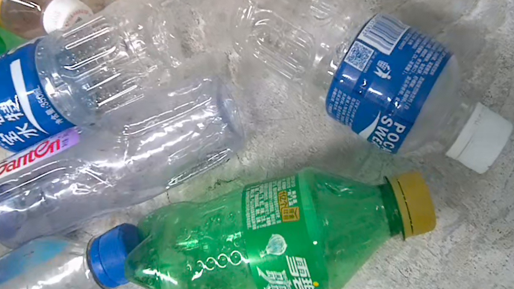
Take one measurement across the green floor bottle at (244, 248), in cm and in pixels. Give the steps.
Actual span ≈ 15.6 cm
Edges: (129, 279), (431, 200)
Apparent span = √((431 − 129)² + (279 − 200)²) = 312 px
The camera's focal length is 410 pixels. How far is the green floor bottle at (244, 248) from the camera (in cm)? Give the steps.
Distance = focal length × actual span / apparent span = 410 × 15.6 / 312 = 20.5 cm
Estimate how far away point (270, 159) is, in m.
0.27
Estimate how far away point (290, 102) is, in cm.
27.6
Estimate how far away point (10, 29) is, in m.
0.29
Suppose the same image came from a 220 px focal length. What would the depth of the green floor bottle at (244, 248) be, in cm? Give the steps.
Distance = focal length × actual span / apparent span = 220 × 15.6 / 312 = 11.0 cm
